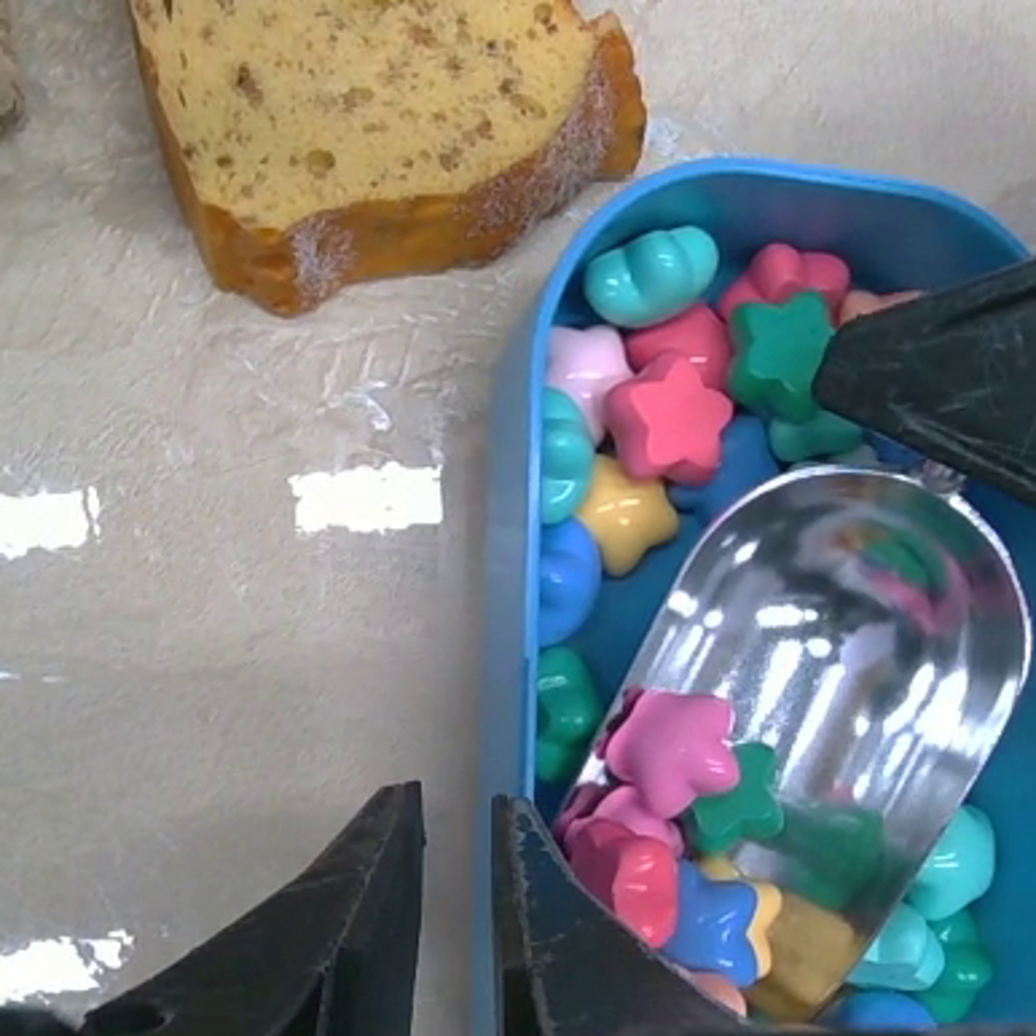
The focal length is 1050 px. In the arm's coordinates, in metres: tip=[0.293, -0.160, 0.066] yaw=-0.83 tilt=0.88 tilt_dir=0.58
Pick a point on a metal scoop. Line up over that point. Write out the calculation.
Metal scoop: at (852, 607)
Going straight down, the gripper lands at: (413, 779)
Gap right in the picture ≈ 0.067 m
Gap up in the picture ≈ 0.031 m
Picture right, in the arm's axes = (cos(yaw), sin(yaw)) = (cos(-0.83), sin(-0.83)) = (0.675, -0.738)
Picture up, in the arm's axes = (-sin(yaw), cos(yaw)) = (0.738, 0.675)
Move = gap right * picture right + gap up * picture up = 0.067 * (0.675, -0.738) + 0.031 * (0.738, 0.675) = (0.068, -0.029) m
Target = tip + move = (0.293, -0.160) + (0.068, -0.029) = (0.361, -0.189) m
Distance to move = sqrt(0.068^2 + (-0.029)^2) = 0.074 m
Lined up before the move (within 0.02 m)? 0.074 >= 0.02, so no
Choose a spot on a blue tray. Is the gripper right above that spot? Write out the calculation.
Blue tray: at (905, 234)
Going straight down, the gripper lands at: (413, 779)
Gap right in the picture ≈ 0.081 m
Gap up in the picture ≈ 0.097 m
Picture right, in the arm's axes = (cos(yaw), sin(yaw)) = (cos(-0.83), sin(-0.83)) = (0.675, -0.738)
Picture up, in the arm's axes = (-sin(yaw), cos(yaw)) = (0.738, 0.675)
Move = gap right * picture right + gap up * picture up = 0.081 * (0.675, -0.738) + 0.097 * (0.738, 0.675) = (0.126, 0.006) m
Target = tip + move = (0.293, -0.160) + (0.126, 0.006) = (0.419, -0.154) m
Distance to move = sqrt(0.126^2 + 0.006^2) = 0.126 m
Lined up (within 0.02 m)? 0.126 >= 0.02, so no
